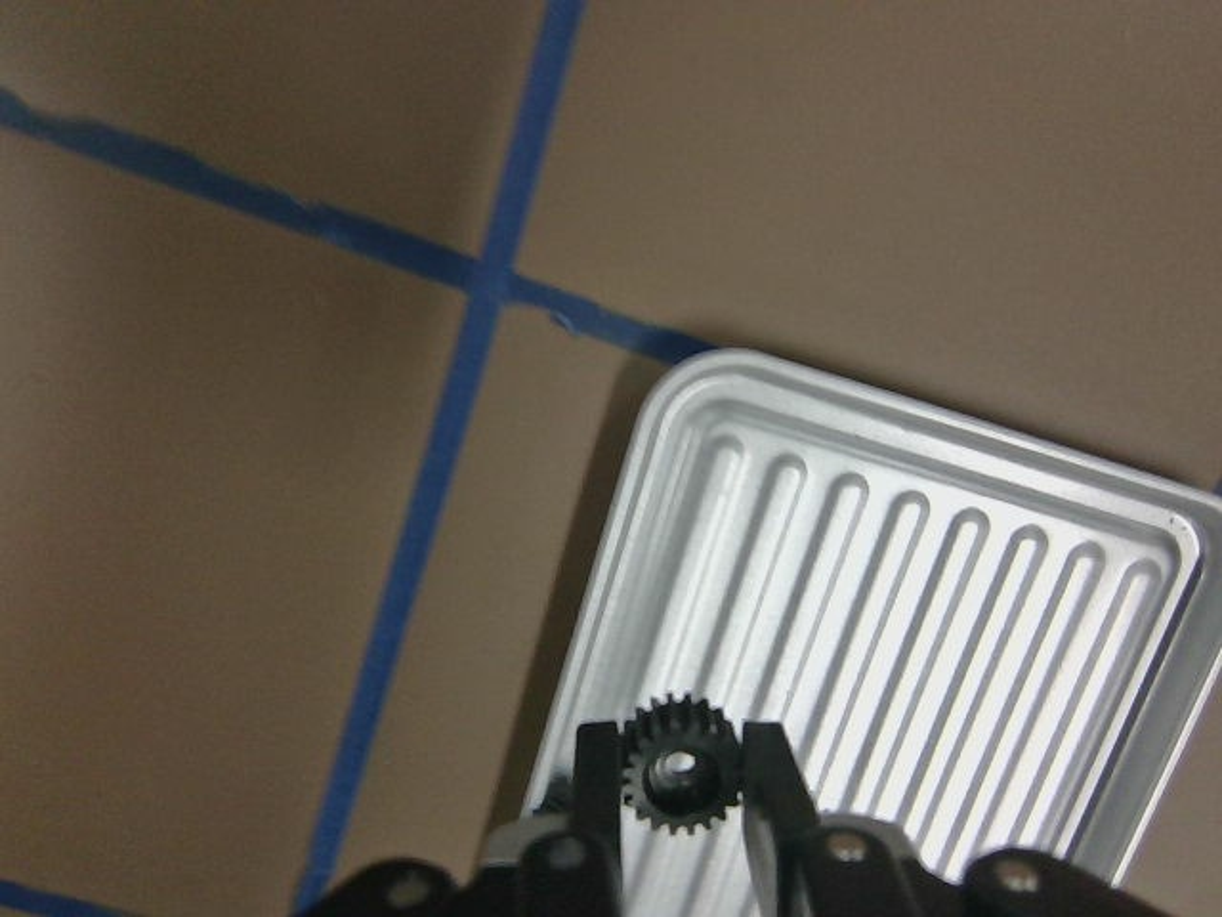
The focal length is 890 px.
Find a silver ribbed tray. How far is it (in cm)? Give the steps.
Position in the image: (969, 610)
Opposite edges: (596, 566), (1182, 739)
Span in pixels = √((1182 - 596)² + (739 - 566)²) = 611 px
True span ≈ 20.0 cm
Depth = focal length · true span / span in pixels = 890 · 20.0 / 611 = 29.1 cm
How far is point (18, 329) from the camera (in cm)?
25.4
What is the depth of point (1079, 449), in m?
0.273
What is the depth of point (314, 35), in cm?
23.9
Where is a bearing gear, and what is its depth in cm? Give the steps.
Position in the image: (680, 746)
Opposite edges: (682, 698), (682, 828)
Span in pixels = 828 - 698 = 130 px
True span ≈ 2.1 cm
Depth = focal length · true span / span in pixels = 890 · 2.1 / 130 = 14.4 cm
